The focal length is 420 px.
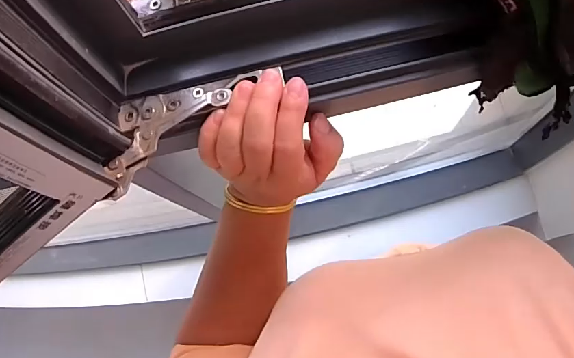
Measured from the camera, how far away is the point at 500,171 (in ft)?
3.34

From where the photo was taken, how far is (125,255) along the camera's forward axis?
1.09 metres

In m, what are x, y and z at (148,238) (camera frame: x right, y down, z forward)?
(-0.365, 0.168, 1.068)

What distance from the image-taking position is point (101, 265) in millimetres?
1103

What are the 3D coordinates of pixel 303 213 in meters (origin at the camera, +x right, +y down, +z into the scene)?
(0.039, 0.086, 1.051)

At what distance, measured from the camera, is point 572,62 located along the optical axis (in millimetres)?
236

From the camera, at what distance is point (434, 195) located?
103.1 centimetres

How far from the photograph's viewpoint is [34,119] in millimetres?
188

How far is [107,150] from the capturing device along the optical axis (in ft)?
0.83

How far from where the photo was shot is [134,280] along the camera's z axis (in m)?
1.11

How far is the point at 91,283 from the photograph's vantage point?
109.3 cm

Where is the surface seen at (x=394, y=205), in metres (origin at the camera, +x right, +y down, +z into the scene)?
(0.270, 0.072, 1.044)

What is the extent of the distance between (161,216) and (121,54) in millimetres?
785
